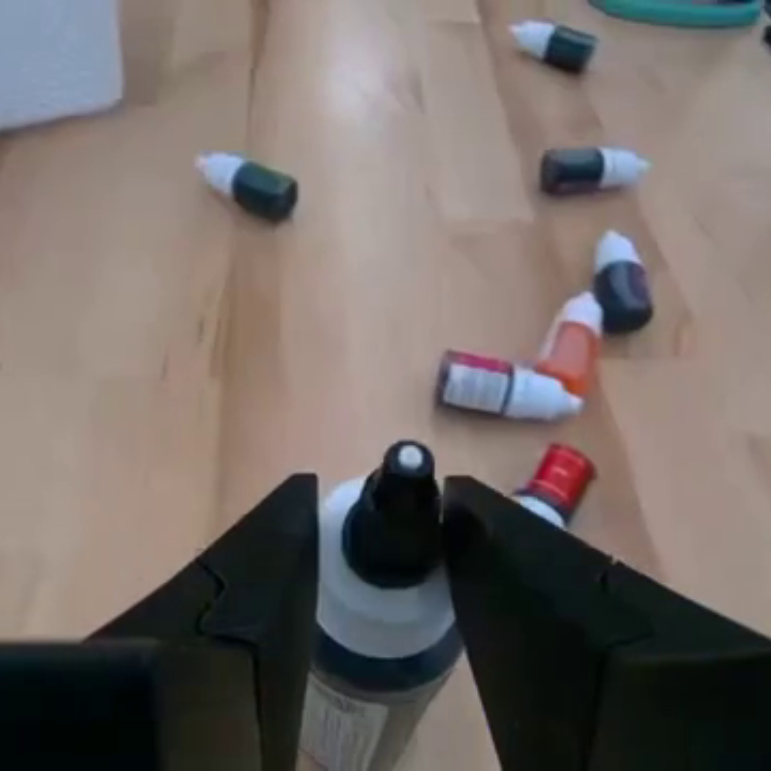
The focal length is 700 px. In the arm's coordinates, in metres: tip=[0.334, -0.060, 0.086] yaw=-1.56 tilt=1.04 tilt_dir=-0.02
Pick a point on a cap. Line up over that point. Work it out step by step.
Cap: pixel (395, 532)
Where the gripper would land: (384, 512)
Gap right in the picture ≈ 0.000 m
Gap up in the picture ≈ -0.009 m
Picture right, in the arm's axes = (cos(yaw), sin(yaw)) = (cos(-1.56), sin(-1.56)) = (0.011, -1.000)
Picture up, in the arm's axes = (-sin(yaw), cos(yaw)) = (1.000, 0.011)
Move = gap right * picture right + gap up * picture up = 0.000 * (0.011, -1.000) + (-0.009) * (1.000, 0.011) = (-0.009, 0.000) m
New position = tip + move = (0.334, -0.060) + (-0.009, 0.000) = (0.325, -0.060) m
Length of the move = sqrt((-0.009)^2 + 0.000^2) = 0.009 m
Lined up before moving (within 0.02 m)? 0.009 < 0.02, so yes
